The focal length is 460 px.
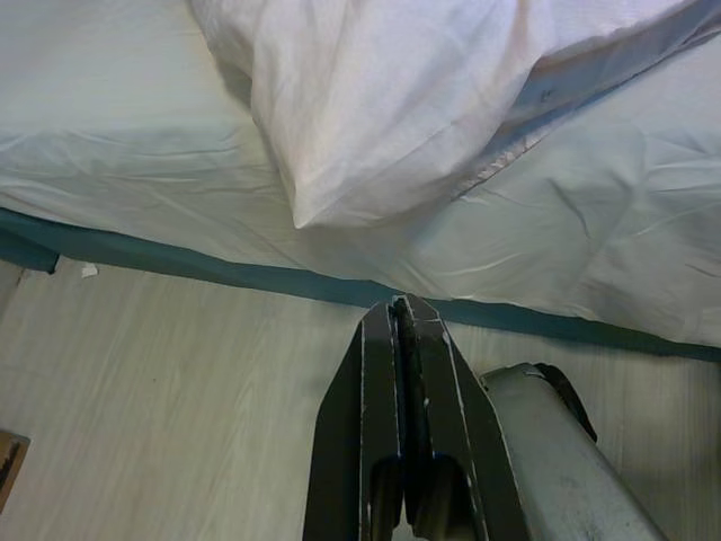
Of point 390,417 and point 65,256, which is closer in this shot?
point 390,417

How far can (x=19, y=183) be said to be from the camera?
52.0 centimetres

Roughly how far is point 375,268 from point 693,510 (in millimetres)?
487

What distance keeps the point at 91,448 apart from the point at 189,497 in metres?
0.204

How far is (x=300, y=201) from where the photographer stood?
8.80 inches

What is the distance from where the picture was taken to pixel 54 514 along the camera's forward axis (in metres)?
0.725

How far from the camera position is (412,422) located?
0.071m

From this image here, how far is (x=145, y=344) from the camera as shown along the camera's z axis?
2.628 feet

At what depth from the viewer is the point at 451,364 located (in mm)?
76

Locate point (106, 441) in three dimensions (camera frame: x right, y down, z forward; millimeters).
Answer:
(-420, 282, 750)

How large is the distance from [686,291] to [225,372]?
2.074ft

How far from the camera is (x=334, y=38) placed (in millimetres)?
215

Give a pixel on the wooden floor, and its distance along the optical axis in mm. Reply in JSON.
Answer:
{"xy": [169, 393], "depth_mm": 751}

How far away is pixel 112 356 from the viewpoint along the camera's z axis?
811 mm

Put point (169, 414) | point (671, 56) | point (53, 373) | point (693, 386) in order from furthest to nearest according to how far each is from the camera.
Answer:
point (53, 373), point (169, 414), point (693, 386), point (671, 56)

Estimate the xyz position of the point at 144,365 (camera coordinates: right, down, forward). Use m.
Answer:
(-0.373, 0.165, 0.785)

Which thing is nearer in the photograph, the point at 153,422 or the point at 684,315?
the point at 684,315

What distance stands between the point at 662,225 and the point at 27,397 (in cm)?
98.8
